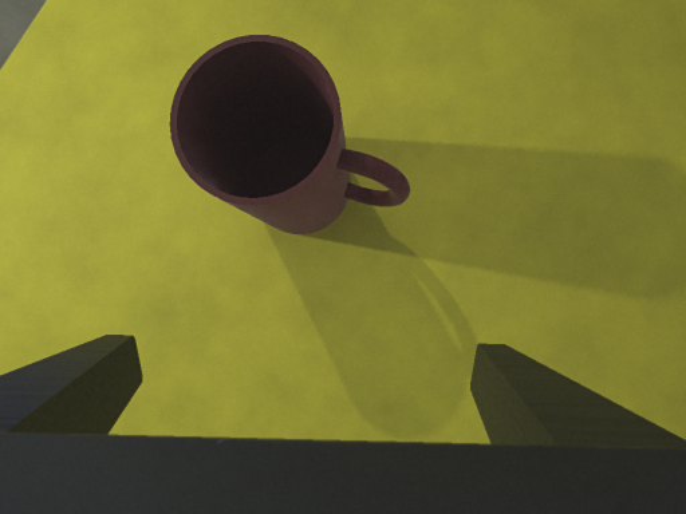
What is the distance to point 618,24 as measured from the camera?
0.251 meters

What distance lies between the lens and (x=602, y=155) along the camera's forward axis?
248 millimetres

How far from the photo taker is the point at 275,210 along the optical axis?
16.4 centimetres

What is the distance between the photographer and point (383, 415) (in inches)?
9.76

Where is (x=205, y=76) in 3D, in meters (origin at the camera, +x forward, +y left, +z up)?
(0.160, 0.060, 0.079)

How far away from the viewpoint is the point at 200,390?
0.256m

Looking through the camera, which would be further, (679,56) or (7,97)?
(7,97)

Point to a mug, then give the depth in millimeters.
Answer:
[272,135], 245 millimeters

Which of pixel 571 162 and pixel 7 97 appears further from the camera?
pixel 7 97

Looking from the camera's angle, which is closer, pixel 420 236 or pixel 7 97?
pixel 420 236

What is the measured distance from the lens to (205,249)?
26.1 cm

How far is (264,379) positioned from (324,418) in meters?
0.049

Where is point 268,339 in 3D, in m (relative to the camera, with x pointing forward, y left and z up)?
(0.255, 0.052, -0.058)

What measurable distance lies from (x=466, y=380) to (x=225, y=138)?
0.215 m

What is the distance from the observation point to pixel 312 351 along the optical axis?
253 millimetres

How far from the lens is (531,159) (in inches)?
9.85

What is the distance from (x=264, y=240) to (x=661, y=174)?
274mm

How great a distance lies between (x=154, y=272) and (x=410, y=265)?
0.183 meters
